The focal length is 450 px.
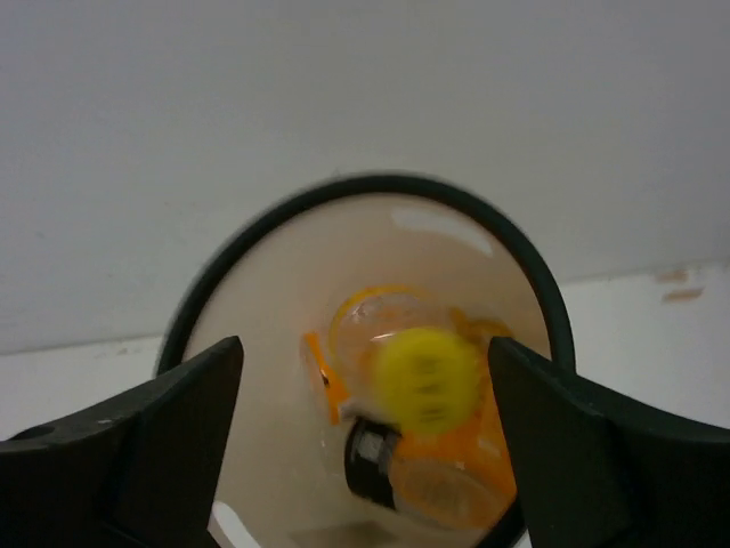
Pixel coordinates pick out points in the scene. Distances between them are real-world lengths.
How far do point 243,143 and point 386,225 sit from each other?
10.7 cm

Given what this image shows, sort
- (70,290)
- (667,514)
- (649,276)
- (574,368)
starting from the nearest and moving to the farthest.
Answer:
(667,514)
(574,368)
(649,276)
(70,290)

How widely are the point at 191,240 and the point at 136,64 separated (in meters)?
0.167

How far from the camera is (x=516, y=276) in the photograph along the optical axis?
0.671 ft

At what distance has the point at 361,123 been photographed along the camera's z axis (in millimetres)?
267

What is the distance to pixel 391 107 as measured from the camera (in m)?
0.257

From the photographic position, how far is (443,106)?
0.838 feet

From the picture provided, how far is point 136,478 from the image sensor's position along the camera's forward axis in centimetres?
8.2

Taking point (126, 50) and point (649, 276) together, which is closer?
point (126, 50)

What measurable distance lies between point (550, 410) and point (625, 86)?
21.9 centimetres

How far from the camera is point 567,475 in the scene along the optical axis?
0.090m

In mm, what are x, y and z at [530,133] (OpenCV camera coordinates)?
(97, -87, 270)

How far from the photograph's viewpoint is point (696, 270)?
389 millimetres

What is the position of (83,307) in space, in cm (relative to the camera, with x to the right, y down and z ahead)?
(-32.6, 3.5, 50.5)

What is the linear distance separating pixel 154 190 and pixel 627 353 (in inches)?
15.69

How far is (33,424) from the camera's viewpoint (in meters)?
0.585

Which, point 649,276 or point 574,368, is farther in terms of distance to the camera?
point 649,276

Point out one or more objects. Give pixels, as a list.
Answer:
- yellow cap [428,379]
